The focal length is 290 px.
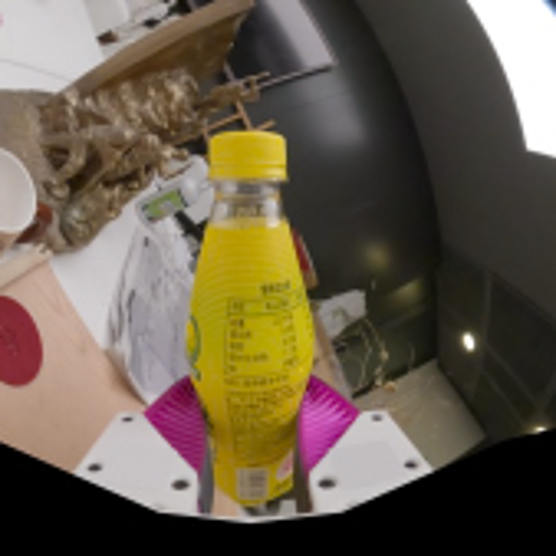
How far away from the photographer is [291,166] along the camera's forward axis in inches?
88.64

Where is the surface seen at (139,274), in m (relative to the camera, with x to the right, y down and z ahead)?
(-0.259, -0.004, 0.498)

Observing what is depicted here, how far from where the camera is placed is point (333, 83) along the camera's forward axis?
6.532ft

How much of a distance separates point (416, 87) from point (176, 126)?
7.944 feet

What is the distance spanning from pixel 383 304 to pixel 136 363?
332.1 cm

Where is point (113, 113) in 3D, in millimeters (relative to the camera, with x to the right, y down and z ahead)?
(-242, -246, 326)

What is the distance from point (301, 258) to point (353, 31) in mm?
2136

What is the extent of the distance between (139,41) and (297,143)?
82.49 inches

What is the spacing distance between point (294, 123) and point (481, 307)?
2.61 metres

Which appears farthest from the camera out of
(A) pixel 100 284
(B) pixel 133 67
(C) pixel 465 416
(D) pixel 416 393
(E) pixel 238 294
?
(D) pixel 416 393

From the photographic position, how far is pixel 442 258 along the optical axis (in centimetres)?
293.4

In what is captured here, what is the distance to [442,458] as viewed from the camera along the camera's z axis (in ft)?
9.32

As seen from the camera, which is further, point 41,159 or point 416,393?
point 416,393

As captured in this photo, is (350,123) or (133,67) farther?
(350,123)

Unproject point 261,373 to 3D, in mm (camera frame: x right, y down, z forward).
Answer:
(-5, 34, 97)

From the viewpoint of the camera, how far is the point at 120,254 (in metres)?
0.48

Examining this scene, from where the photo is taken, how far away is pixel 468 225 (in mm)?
2169

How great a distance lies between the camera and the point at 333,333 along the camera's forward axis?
2440 mm

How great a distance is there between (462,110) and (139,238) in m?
2.22

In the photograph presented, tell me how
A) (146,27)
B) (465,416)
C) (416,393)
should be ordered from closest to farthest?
(146,27) < (465,416) < (416,393)

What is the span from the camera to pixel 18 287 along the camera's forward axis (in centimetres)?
21.1

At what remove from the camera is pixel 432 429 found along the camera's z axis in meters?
3.27

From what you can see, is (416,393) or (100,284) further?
(416,393)
